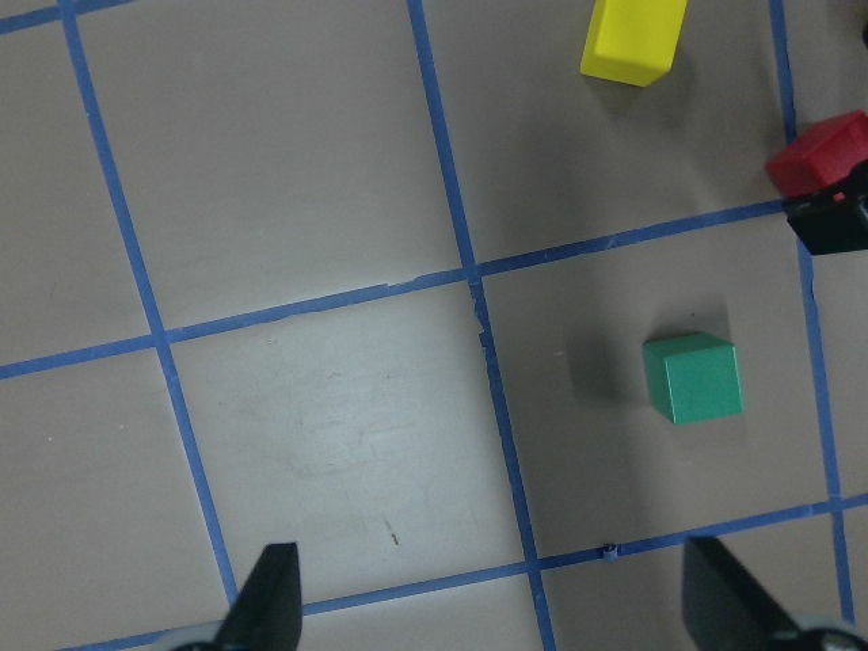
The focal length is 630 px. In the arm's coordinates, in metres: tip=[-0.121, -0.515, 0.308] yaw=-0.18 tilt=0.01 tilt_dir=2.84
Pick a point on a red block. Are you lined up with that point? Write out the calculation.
Red block: at (823, 155)
Where the gripper would land: (460, 357)
Error right in the picture ≈ 0.233 m
Error up in the picture ≈ 0.134 m
Picture right, in the arm's axes = (cos(yaw), sin(yaw)) = (cos(-0.18), sin(-0.18)) = (0.984, -0.179)
Picture up, in the arm's axes = (-sin(yaw), cos(yaw)) = (0.179, 0.984)
Move = error right × picture right + error up × picture up = 0.233 × (0.984, -0.179) + 0.134 × (0.179, 0.984) = (0.253, 0.090) m
Goal = tip + move = (-0.121, -0.515) + (0.253, 0.090) = (0.132, -0.425) m
Distance to move = √(0.253² + 0.090²) = 0.269 m
Lined up (within 0.02 m)? 0.269 ≥ 0.02, so no
